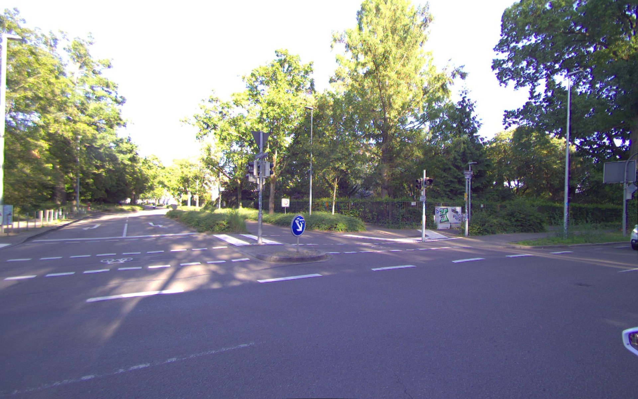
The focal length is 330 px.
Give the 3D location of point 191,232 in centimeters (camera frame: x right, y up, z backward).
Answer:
(-613, -140, -1543)

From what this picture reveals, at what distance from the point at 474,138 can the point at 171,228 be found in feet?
82.6

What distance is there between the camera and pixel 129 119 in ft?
153

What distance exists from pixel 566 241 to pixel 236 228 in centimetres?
1639

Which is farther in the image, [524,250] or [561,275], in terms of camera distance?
[524,250]

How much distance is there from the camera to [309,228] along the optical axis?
70.5 feet

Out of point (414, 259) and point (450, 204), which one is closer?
point (414, 259)

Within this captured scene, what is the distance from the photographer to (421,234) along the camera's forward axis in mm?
16630

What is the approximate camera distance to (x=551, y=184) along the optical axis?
46.8m

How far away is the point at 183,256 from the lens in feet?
30.9

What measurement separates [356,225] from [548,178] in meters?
33.6

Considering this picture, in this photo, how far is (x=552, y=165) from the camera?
43.5 meters

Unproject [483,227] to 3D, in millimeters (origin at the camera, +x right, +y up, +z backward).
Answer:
(9241, -1390, -18661)

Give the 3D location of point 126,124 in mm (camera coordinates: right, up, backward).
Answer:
(-28876, 10961, -48423)

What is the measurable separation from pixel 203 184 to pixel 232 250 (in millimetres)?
59822

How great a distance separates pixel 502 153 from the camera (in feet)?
159

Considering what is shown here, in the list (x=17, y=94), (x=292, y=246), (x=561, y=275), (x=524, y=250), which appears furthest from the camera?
(x=17, y=94)

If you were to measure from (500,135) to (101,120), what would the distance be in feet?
179

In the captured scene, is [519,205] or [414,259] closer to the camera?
[414,259]

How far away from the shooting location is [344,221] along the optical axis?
20.5m

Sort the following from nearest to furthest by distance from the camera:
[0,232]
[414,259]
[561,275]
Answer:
[561,275], [414,259], [0,232]

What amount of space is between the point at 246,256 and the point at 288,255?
4.34 feet

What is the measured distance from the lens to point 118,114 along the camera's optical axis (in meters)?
41.7
